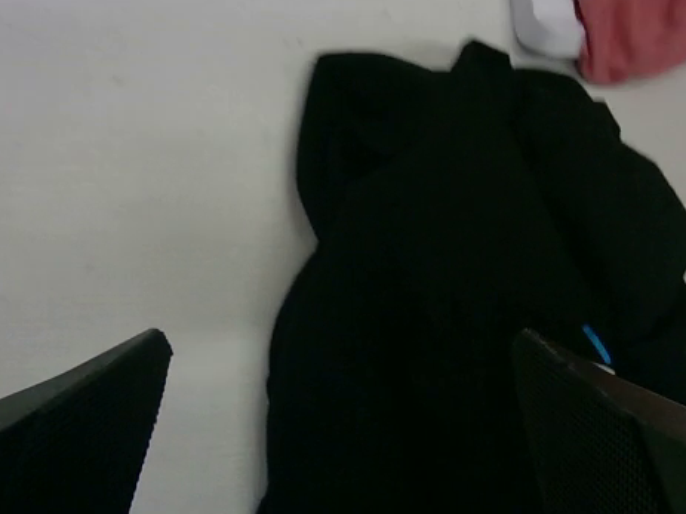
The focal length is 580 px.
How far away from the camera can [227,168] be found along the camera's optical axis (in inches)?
11.72

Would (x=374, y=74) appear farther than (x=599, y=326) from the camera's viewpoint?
Yes

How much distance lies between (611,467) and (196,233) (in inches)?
9.36

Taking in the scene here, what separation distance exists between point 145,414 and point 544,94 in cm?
25.8

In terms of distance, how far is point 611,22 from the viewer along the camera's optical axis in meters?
0.34

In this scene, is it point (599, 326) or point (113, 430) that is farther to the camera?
point (599, 326)

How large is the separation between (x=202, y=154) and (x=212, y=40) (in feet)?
0.19

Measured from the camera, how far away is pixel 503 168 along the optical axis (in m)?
0.27

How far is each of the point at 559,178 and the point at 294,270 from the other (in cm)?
14.1

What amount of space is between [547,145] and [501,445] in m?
0.15

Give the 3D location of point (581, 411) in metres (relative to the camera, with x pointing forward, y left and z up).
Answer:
(0.102, -0.043, -0.028)

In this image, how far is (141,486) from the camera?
0.921 feet

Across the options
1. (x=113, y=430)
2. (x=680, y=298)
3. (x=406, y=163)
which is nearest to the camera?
(x=113, y=430)

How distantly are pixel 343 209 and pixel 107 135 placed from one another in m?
0.12

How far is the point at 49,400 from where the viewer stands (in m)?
0.10

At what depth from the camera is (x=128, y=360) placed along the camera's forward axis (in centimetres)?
12.3

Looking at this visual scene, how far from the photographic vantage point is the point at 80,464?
104 mm

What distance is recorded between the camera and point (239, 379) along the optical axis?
0.29 meters

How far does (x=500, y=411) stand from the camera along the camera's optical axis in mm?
263

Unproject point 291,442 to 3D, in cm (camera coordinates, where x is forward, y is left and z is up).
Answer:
(27.6, 2.5, -8.9)

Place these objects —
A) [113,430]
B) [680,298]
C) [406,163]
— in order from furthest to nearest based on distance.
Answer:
[680,298], [406,163], [113,430]

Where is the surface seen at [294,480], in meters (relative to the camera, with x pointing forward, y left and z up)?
(0.274, 0.023, -0.107)
